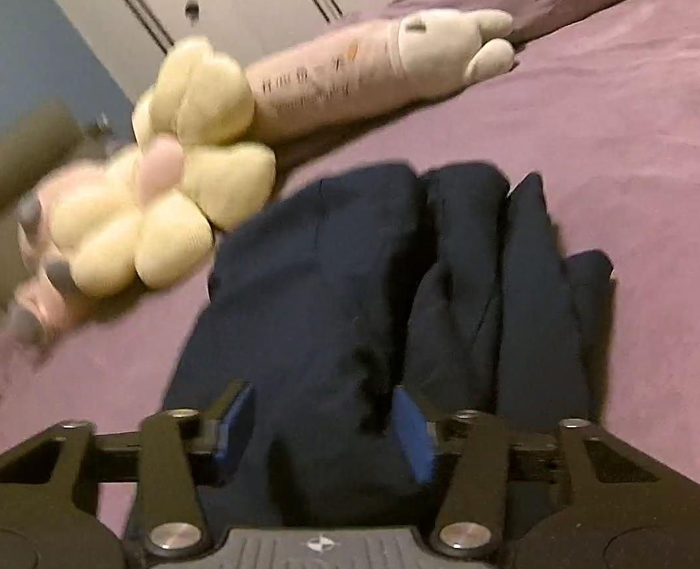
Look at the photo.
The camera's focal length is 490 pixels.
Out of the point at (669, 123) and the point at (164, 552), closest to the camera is the point at (164, 552).
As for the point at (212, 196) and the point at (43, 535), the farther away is the point at (212, 196).
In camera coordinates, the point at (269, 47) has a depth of 2157 mm.
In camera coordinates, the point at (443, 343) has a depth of 209 mm.
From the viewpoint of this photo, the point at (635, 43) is 500 mm away.
